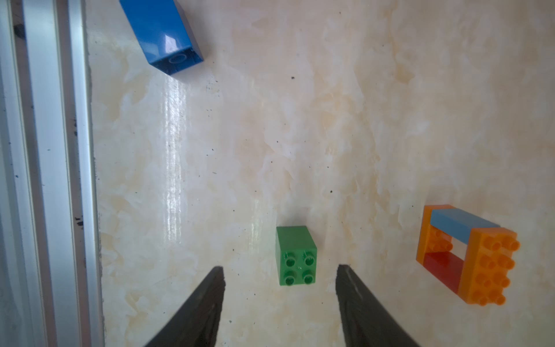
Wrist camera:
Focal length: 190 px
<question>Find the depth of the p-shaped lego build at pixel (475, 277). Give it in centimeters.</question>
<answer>16.7cm</answer>
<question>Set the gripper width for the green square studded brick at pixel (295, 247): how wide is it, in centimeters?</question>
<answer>3.5cm</answer>
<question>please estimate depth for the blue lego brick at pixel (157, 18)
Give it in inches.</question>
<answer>5.0in</answer>
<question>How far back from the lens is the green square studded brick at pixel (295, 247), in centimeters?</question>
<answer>16.5cm</answer>
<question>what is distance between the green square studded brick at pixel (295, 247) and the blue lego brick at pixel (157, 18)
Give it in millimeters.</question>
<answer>185mm</answer>
